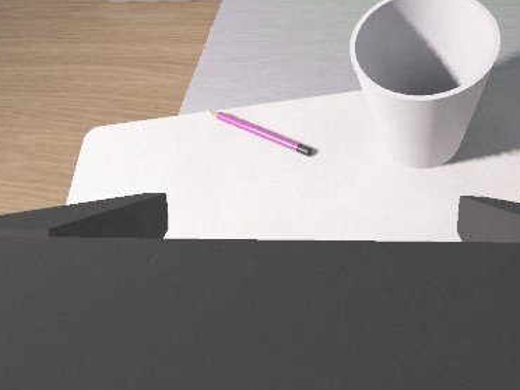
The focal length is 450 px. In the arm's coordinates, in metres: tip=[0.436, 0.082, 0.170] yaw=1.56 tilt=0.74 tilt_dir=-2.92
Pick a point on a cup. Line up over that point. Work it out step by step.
Cup: at (424, 62)
Spot straight below the gripper: (364, 305)
Error right in the picture: about 0.055 m
Error up in the picture: about 0.155 m
Picture right, in the arm's axes = (cos(yaw), sin(yaw)) = (cos(1.56), sin(1.56)) = (0.011, 1.000)
Picture up, in the arm's axes = (-sin(yaw), cos(yaw)) = (-1.000, 0.011)
Move = error right * picture right + error up * picture up = 0.055 * (0.011, 1.000) + 0.155 * (-1.000, 0.011) = (-0.154, 0.057) m
Target = tip + move = (0.436, 0.082) + (-0.154, 0.057) = (0.282, 0.139) m
Distance to move = sqrt((-0.154)^2 + 0.057^2) = 0.164 m
Lined up to begin with (within 0.02 m)? 0.164 >= 0.02, so no
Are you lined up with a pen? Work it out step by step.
Pen: at (263, 133)
Spot straight below the gripper: (364, 305)
Error right in the picture: about -0.074 m
Error up in the picture: about 0.136 m
Picture right, in the arm's axes = (cos(yaw), sin(yaw)) = (cos(1.56), sin(1.56)) = (0.011, 1.000)
Picture up, in the arm's axes = (-sin(yaw), cos(yaw)) = (-1.000, 0.011)
Move = error right * picture right + error up * picture up = -0.074 * (0.011, 1.000) + 0.136 * (-1.000, 0.011) = (-0.137, -0.073) m
Target = tip + move = (0.436, 0.082) + (-0.137, -0.073) = (0.299, 0.009) m
Distance to move = sqrt((-0.137)^2 + (-0.073)^2) = 0.155 m
Lined up (within 0.02 m)? 0.155 >= 0.02, so no
